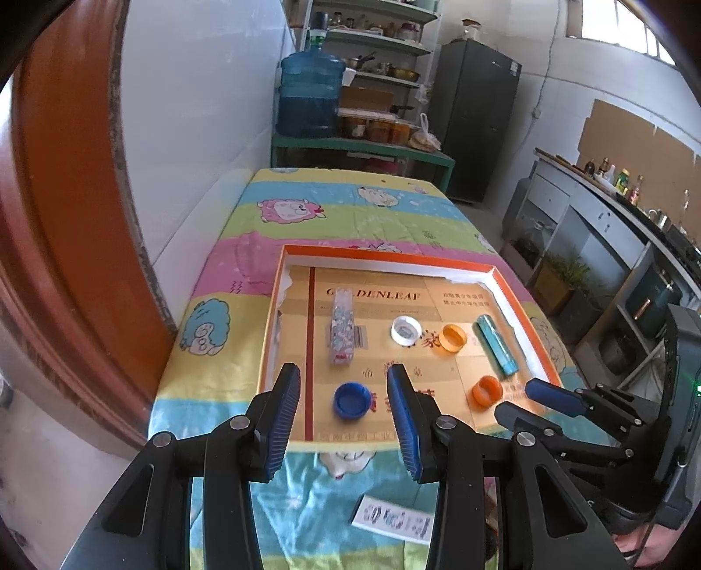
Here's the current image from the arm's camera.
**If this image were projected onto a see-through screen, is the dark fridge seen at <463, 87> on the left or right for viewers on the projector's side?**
Right

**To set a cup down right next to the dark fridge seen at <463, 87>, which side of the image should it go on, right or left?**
Right

